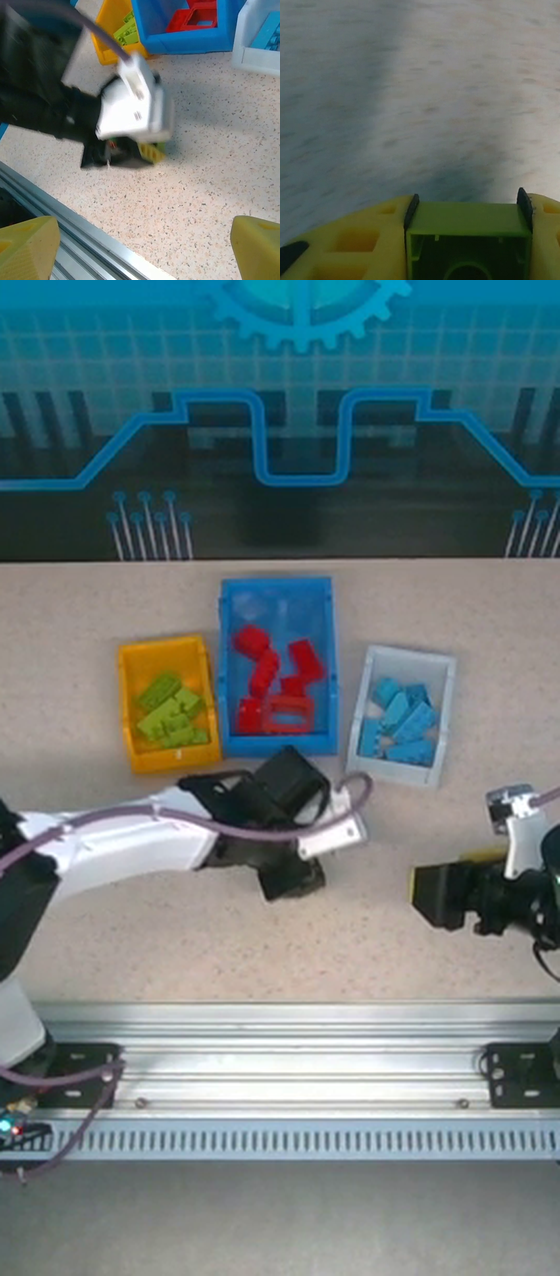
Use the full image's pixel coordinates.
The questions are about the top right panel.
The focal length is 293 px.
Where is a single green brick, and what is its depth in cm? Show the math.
Pixel: (468, 243)
Edge pixels: (406, 243), (531, 243)
Apparent size = 531 - 406 = 125 px
Physical size ≈ 3.2 cm
Depth = focal length × physical size / apparent size = 293 × 3.2 / 125 = 7.5 cm
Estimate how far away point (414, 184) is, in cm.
13.0
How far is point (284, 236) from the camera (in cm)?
13.4
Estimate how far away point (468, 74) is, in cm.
12.7
